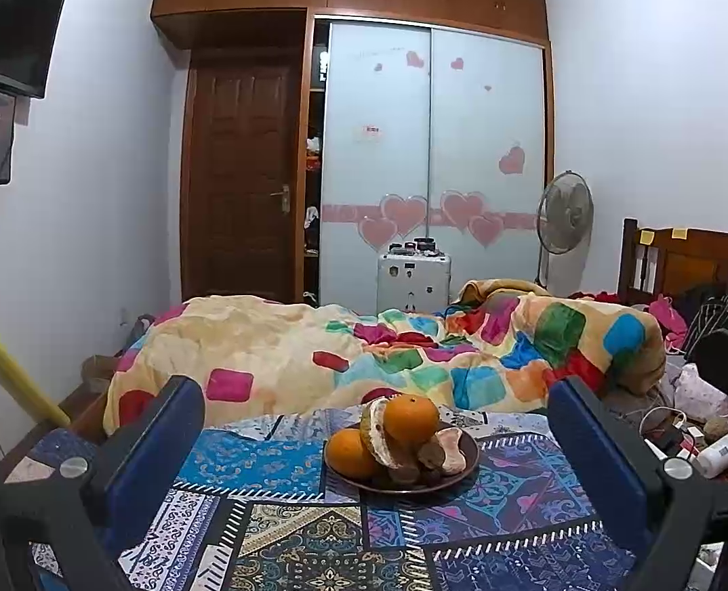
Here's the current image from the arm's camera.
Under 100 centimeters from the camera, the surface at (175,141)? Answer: No
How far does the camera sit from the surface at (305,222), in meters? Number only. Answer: 2.373
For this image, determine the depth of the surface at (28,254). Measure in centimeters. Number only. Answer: 116.1
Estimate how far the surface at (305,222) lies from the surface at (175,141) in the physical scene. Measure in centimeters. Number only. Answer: 124.7
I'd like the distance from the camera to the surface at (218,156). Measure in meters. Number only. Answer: 2.691
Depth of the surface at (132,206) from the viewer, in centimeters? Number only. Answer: 211.5
